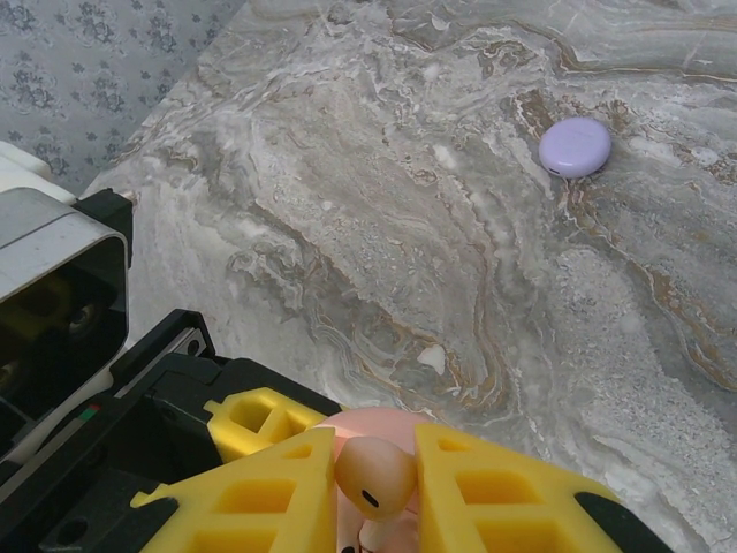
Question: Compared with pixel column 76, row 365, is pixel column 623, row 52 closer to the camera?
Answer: no

